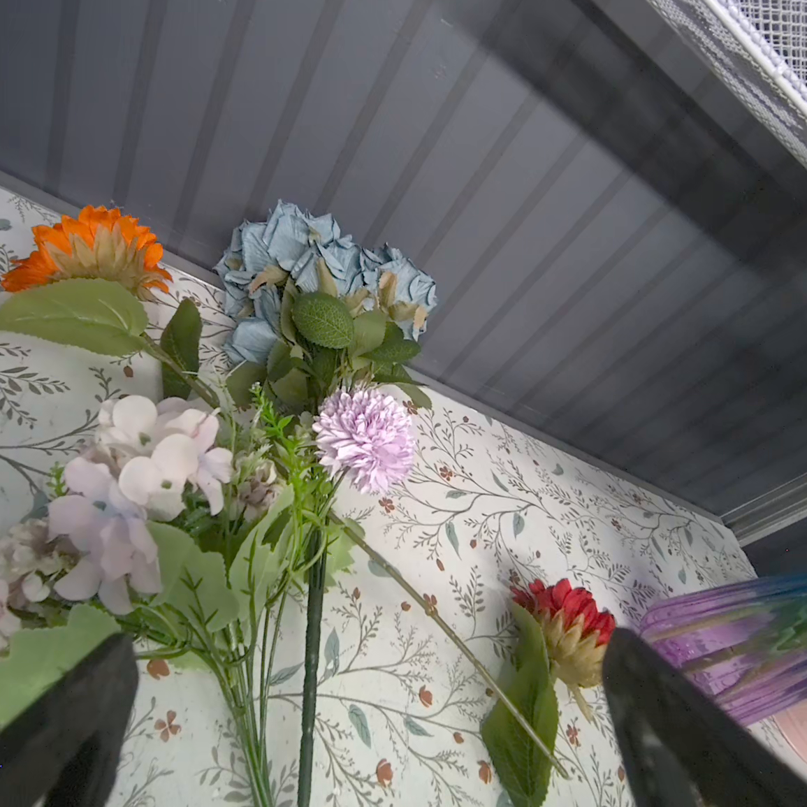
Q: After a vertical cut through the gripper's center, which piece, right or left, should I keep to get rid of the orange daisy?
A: right
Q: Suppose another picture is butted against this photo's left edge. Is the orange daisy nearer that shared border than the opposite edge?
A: yes
